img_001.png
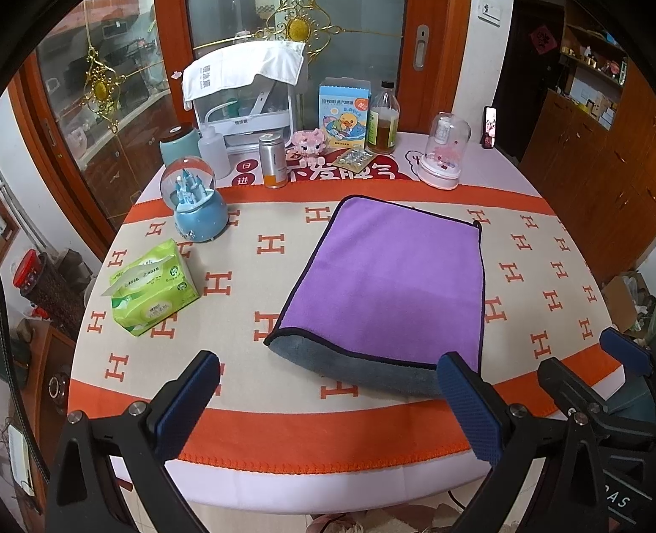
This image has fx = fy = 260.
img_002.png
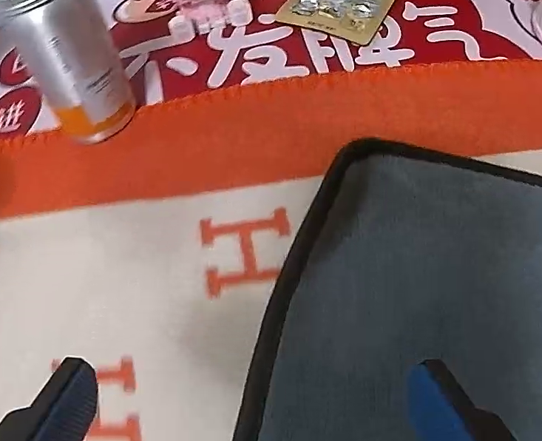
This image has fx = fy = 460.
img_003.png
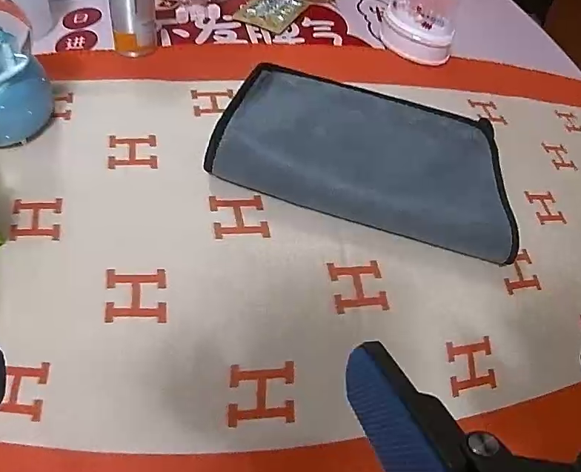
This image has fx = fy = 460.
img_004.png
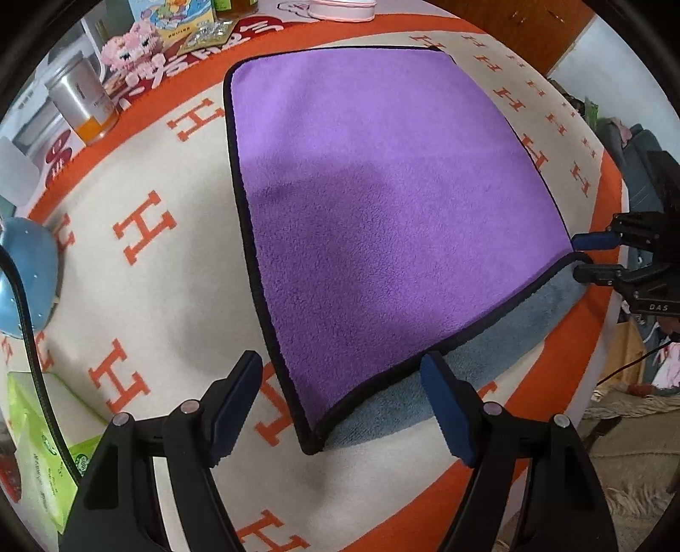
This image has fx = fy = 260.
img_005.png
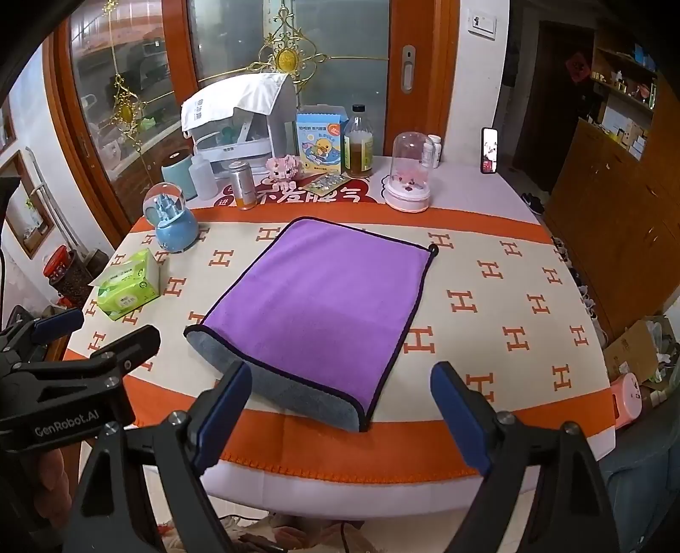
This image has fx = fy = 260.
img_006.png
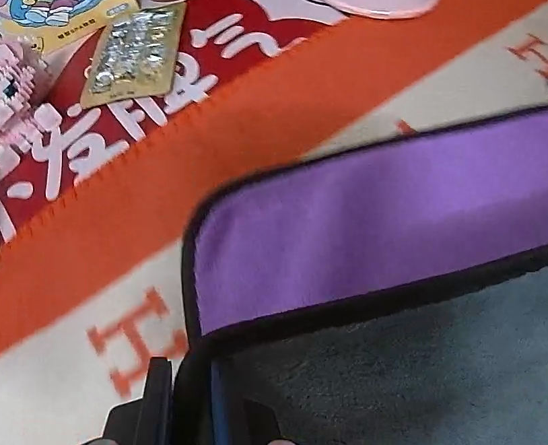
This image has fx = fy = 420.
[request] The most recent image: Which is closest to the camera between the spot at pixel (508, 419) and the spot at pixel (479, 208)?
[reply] the spot at pixel (508, 419)
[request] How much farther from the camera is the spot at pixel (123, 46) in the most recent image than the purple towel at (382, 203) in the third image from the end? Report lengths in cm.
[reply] 13.2cm
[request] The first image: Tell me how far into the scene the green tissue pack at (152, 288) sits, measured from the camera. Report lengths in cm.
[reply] 30.9cm
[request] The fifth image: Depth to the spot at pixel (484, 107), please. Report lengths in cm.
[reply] 57.1cm
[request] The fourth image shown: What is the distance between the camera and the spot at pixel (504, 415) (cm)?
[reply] 6.5cm
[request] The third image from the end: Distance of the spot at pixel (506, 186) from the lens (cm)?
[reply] 18.5cm
